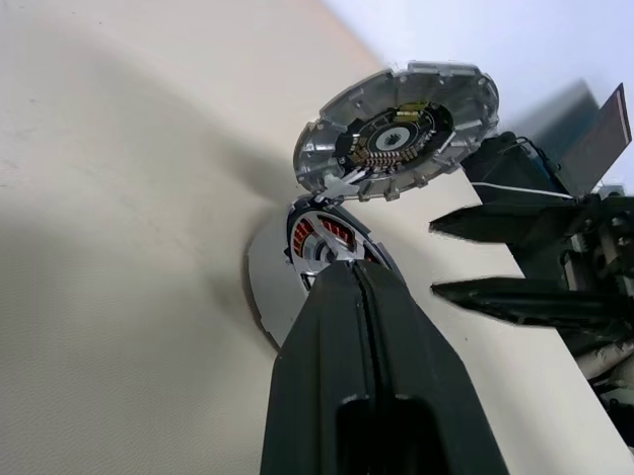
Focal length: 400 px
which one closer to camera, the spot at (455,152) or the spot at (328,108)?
The spot at (328,108).

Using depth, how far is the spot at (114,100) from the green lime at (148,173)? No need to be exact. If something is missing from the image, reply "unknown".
unknown

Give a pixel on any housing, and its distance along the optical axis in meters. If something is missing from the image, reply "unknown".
(328,233), 0.19 m

